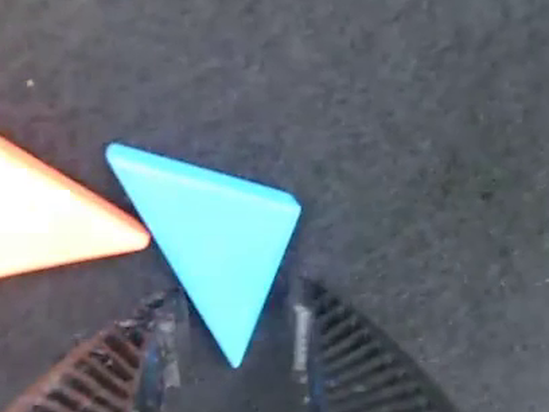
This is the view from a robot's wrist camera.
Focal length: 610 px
Tell me how far into the scene the small sky-blue wooden triangle located at column 215, row 241 sits, measured from the camera. Report lengths in centimetres. Number only.
10.5
Pixel column 136, row 251 nearer to the lens than pixel column 285, row 395?
Yes.
Report the depth value at pixel column 485, row 253. Report lengths in centimetres. Number only.
13.3
What depth does the camera see pixel column 384, row 206 at? Report lengths in centimetres. Number only.
12.2
Is the gap between the camera and pixel column 198, row 384 smaller than 6 centimeters?
No.
Can you estimate how far pixel column 198, row 384 is from the small sky-blue wooden triangle located at column 215, row 241? Report lengths in centimetres. Number only.
3.7
What's the camera's distance to pixel column 436, row 3? Report lengths in centimetres. Number only.
11.1
Estimate the distance between the camera and pixel column 338, row 140. Report lengths in centimetres. Number only.
11.5
